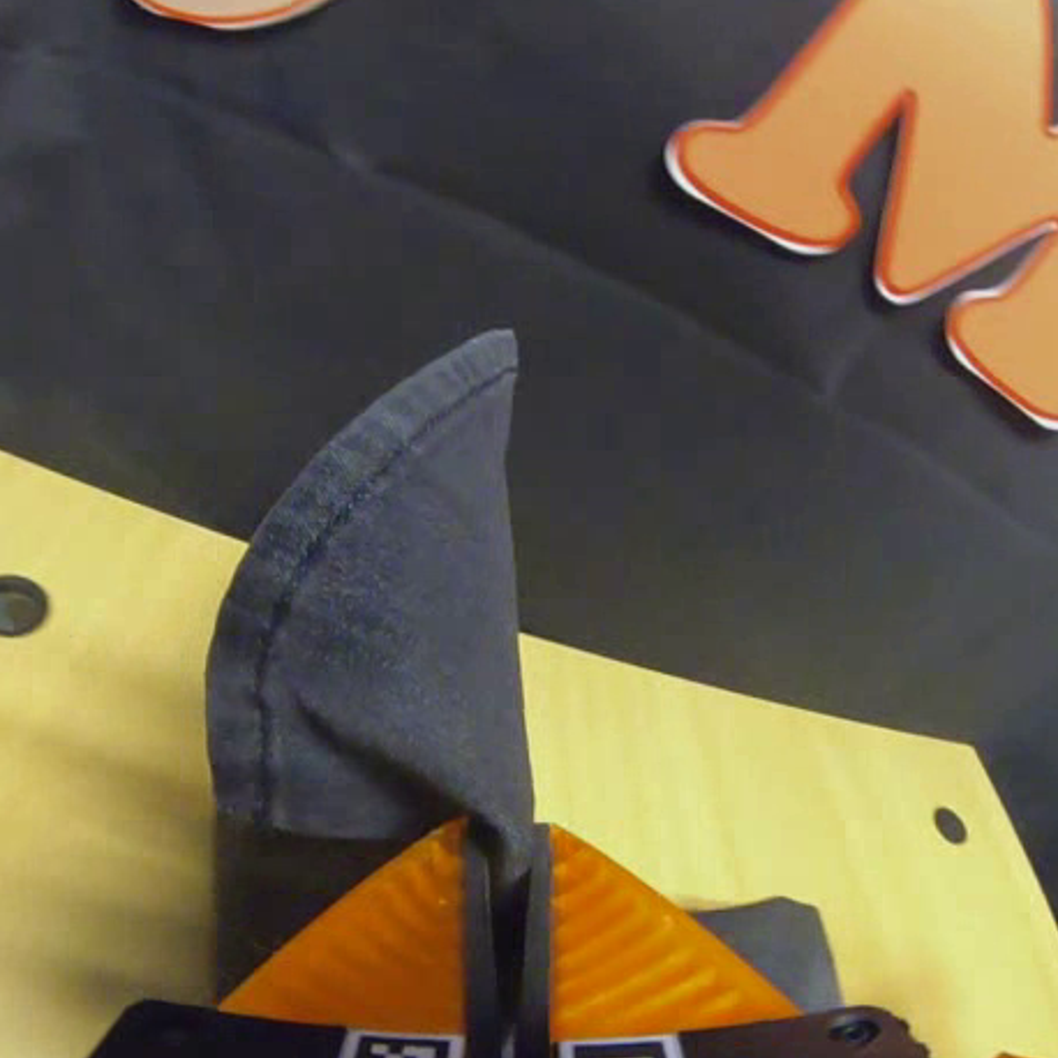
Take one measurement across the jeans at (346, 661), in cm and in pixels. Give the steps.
Actual span ≈ 5.9 cm
Opposite edges: (208, 666), (518, 656)
Span in pixels = sqrt((518 - 208)^2 + (666 - 656)^2) = 310 px
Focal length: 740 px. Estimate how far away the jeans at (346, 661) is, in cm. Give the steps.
Depth = focal length * actual span / span in pixels = 740 * 5.9 / 310 = 14.1 cm
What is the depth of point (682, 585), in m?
0.552
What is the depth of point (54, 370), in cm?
47.7
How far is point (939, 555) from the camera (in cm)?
52.5
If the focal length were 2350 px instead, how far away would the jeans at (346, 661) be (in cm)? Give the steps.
Depth = focal length * actual span / span in pixels = 2350 * 5.9 / 310 = 44.7 cm
